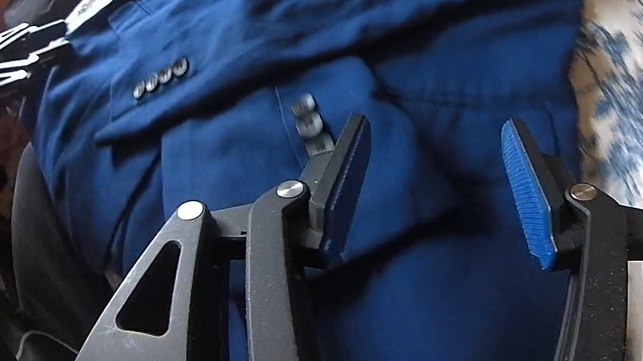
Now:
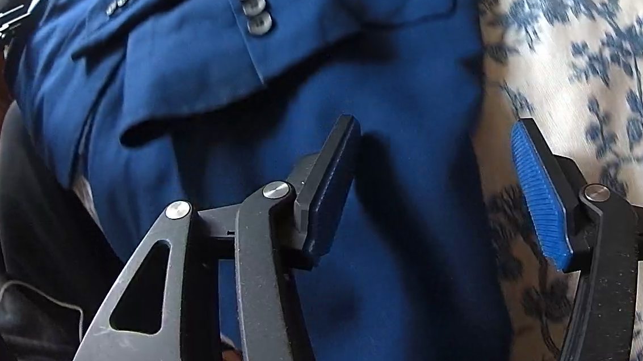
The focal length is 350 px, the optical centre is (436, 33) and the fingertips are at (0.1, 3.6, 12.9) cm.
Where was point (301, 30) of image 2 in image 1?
[386, 197]
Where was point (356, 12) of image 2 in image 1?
[443, 161]
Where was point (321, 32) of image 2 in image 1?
[413, 207]
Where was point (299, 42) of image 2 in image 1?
[387, 215]
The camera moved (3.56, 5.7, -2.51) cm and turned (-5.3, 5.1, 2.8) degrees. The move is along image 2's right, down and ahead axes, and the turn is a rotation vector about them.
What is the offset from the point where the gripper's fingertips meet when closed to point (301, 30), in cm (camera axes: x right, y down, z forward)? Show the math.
Same point in image 1: (386, 197)
Lens distortion: too large to triangulate
Depth by eye ≈ 15.9 cm
Right of the camera ≈ -6.4 cm
Down from the camera ≈ -0.1 cm
From the fingertips = (right, down, depth) − fingertips = (-6.4, -0.1, 15.9) − (0.1, 3.6, 12.9) = (-6.5, -3.7, 3.0) cm
Would the fingertips close on that exact spot? no
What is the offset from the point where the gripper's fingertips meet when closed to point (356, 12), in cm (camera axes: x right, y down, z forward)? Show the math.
Same point in image 1: (443, 161)
Lens distortion: small
With the camera's turn undone = (443, 161) rotated by (5.3, -5.1, -2.8) degrees = (417, 126)
Shift in y = 126 − 12 = 114 px
Pixels from centre = 126 − 33 = 93 px
Depth = (focal length × move down − pixels from centre × move ahead) ÷ shift = (350 × 5.7 − 93 × (-2.51)) ÷ 114 = (1995 − (-233.43)) ÷ 114 = 2228.43 ÷ 114 = 19.5 cm
Right of the camera = (x − centre x) × depth ÷ focal length = (356 − 436) × 19.5 ÷ 350 = -4.5 cm
Down from the camera = (y − centre y) × depth ÷ focal length = (12 − 33) × 19.5 ÷ 350 = -1.2 cm
From the fingertips = (right, down, depth) − fingertips = (-4.5, -1.2, 19.5) − (0.1, 3.6, 12.9) = (-4.6, -4.8, 6.6) cm
Would the fingertips close on that exact spot? no
